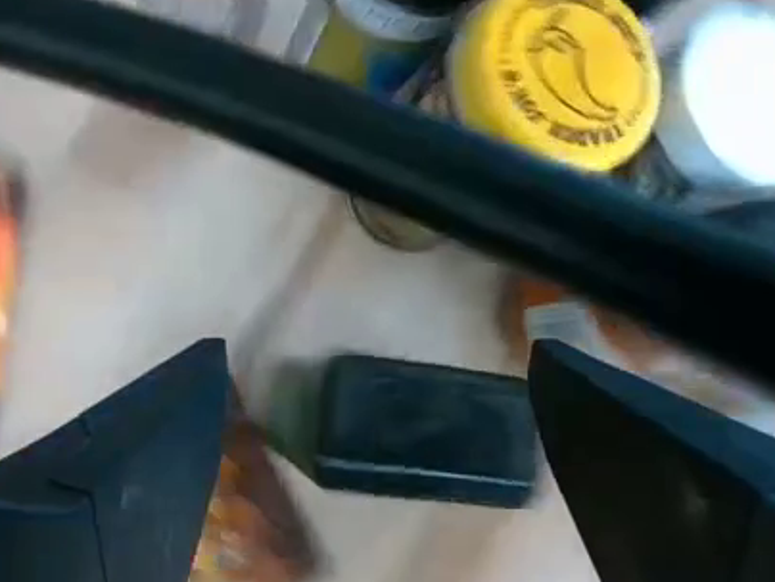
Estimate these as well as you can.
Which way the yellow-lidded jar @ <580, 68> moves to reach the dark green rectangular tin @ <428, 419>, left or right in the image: left.
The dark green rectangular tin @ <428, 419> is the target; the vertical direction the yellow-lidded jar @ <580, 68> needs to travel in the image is down.
